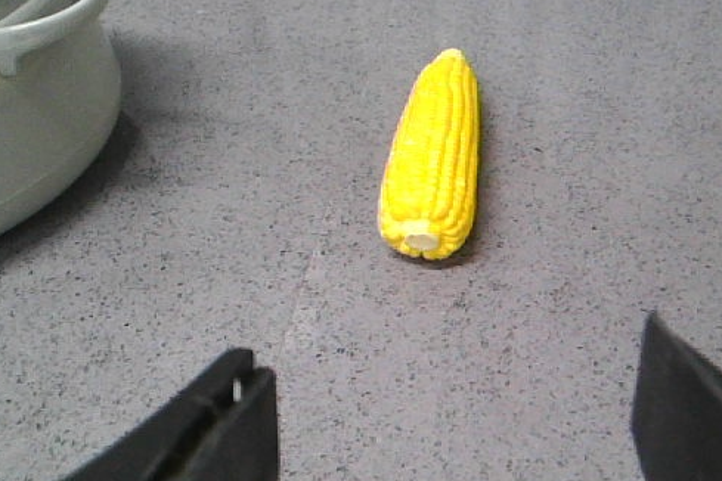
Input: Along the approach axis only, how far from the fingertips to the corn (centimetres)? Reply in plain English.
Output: Estimated 25.4 cm.
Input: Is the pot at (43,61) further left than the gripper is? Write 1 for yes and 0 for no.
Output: 1
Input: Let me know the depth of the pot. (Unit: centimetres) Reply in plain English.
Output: It's roughly 37.3 cm from the lens.
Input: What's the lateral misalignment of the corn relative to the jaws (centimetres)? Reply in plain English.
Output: Maybe 0.8 cm left.
